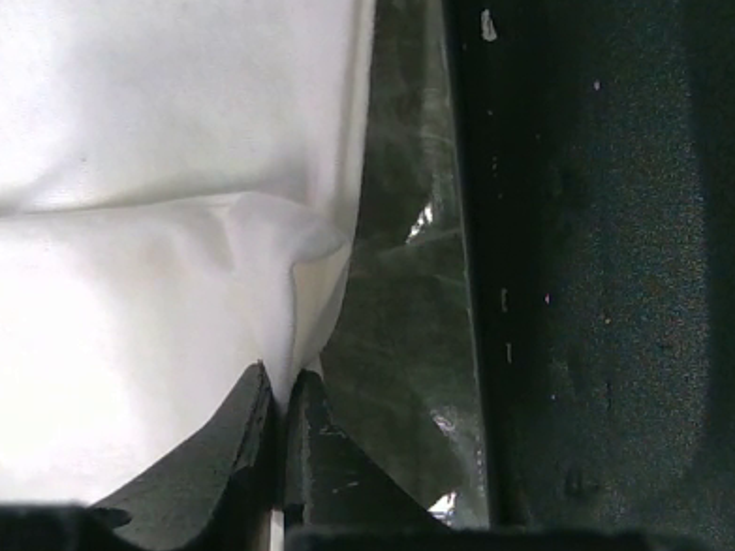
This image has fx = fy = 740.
Input: How far is the spot at pixel 66,377 located from the white t-shirt at 59,125? No need to be exact. Reply in plain English.
Output: About 6 centimeters.
Input: For this image, is the camera closer to the spot at pixel 459,313 or not, when compared with the spot at pixel 66,377? Answer yes or no.
Output: yes
Input: camera distance: the spot at pixel 579,62 less than the spot at pixel 160,407? Answer yes or no.
Output: yes
Input: quick q: the white t-shirt at 59,125 under 8.2 centimeters from the cam? Answer yes or no.
Output: no
Input: How much is the distance from the spot at pixel 160,407 to the spot at pixel 534,284? No need to be exact. Reply in plain English.
Output: I'd say 9 centimeters.
Input: is the camera less than 20 centimeters away from the spot at pixel 534,284
Answer yes or no.
Output: yes
Input: Let me know the depth of the spot at pixel 140,519. No need to be exact. Reply in plain English.
Output: It's 7 centimeters away.
